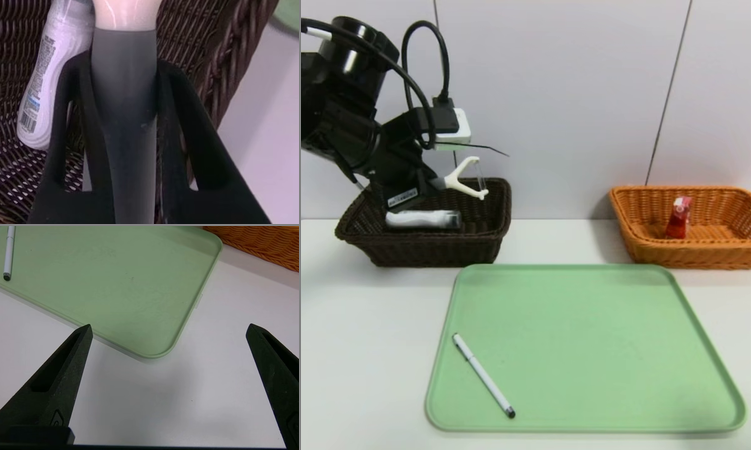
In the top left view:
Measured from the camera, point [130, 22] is 10.6 cm away.
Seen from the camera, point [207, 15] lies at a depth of 28.5 cm.
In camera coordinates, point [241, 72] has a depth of 19.6 cm.
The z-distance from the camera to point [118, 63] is 10.9 cm.
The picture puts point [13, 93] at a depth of 34.2 cm.
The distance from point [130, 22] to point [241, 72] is 10.2 cm.
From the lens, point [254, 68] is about 29.1 cm away.
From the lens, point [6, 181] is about 31.9 cm away.
